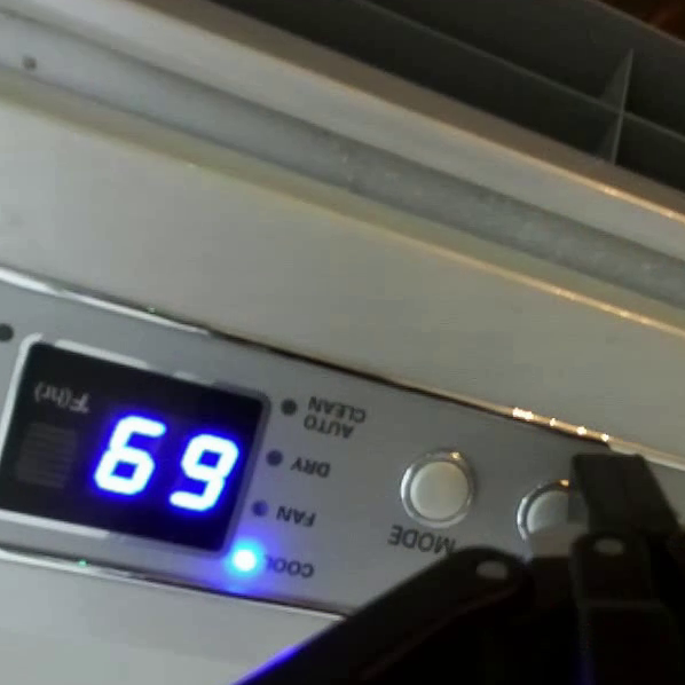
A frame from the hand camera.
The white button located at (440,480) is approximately 14 millimetres in width.
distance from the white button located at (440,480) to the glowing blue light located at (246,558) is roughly 40 millimetres
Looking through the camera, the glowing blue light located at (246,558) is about 161 millimetres away.
